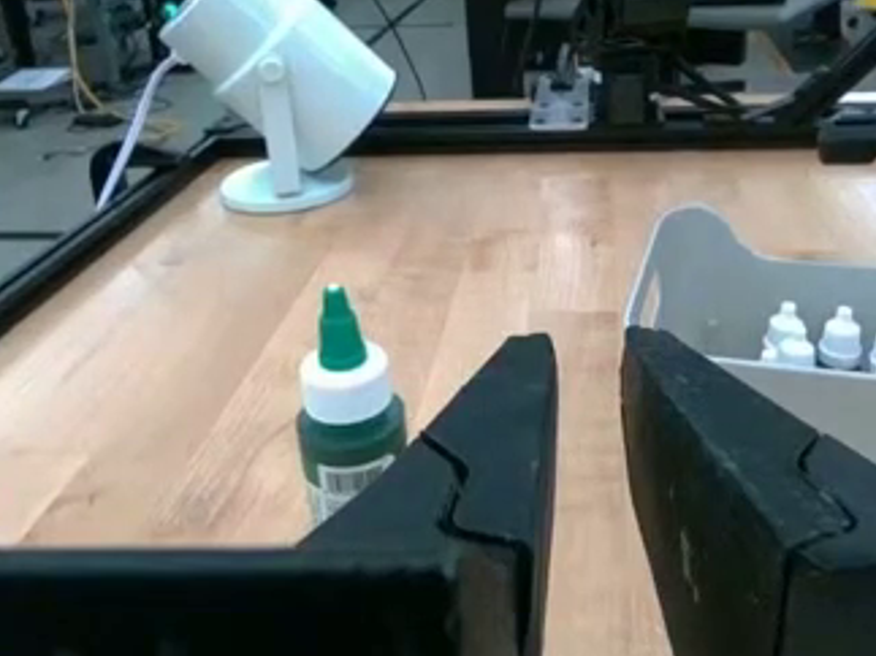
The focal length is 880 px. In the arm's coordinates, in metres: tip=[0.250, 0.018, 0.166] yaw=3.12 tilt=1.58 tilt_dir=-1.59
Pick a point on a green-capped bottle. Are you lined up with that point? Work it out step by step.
Green-capped bottle: pixel (345, 413)
Spot straight below the gripper: below the picture
Offset right in the picture: about -0.061 m
Offset up in the picture: about 0.132 m
Picture right, in the arm's axes = (cos(yaw), sin(yaw)) = (cos(3.12), sin(3.12)) = (-1.000, 0.022)
Picture up, in the arm's axes = (-sin(yaw), cos(yaw)) = (-0.022, -1.000)
Move = offset right * picture right + offset up * picture up = -0.061 * (-1.000, 0.022) + 0.132 * (-0.022, -1.000) = (0.058, -0.133) m
New position = tip + move = (0.250, 0.018) + (0.058, -0.133) = (0.308, -0.115) m
Length of the move = sqrt(0.058^2 + (-0.133)^2) = 0.145 m
Lined up (within 0.02 m)? 0.145 >= 0.02, so no
